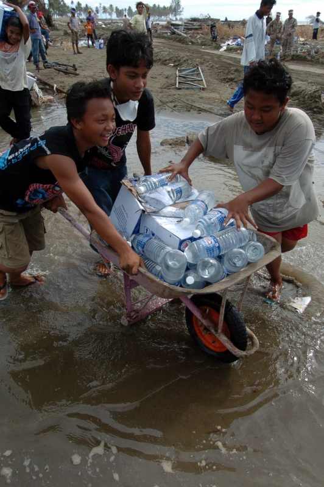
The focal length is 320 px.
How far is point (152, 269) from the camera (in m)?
2.09
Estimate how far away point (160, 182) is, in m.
2.41
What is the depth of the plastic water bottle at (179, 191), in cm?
245.1
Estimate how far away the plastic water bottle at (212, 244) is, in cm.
192.8
